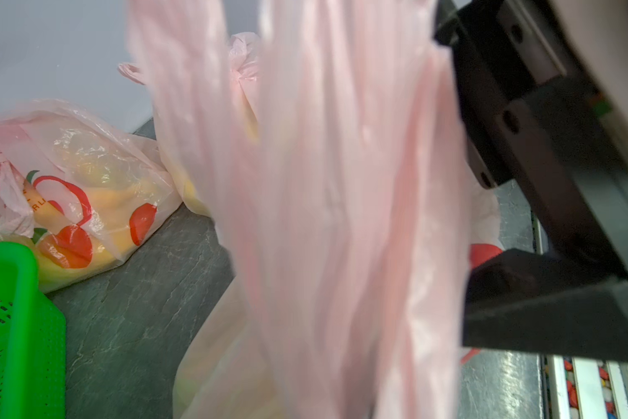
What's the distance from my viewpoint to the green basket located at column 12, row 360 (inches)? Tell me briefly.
Depth: 8.3in.
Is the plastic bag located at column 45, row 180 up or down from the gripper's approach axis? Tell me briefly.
Go down.
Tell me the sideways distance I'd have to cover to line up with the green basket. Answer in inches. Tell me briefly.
Best guess: 9.7in to the left.
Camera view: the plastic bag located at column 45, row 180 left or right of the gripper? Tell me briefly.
Left, I think.
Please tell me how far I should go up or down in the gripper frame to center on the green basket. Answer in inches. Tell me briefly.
Just 4.6in down.
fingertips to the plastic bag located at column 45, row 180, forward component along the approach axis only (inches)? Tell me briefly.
Approximately 8.5in.
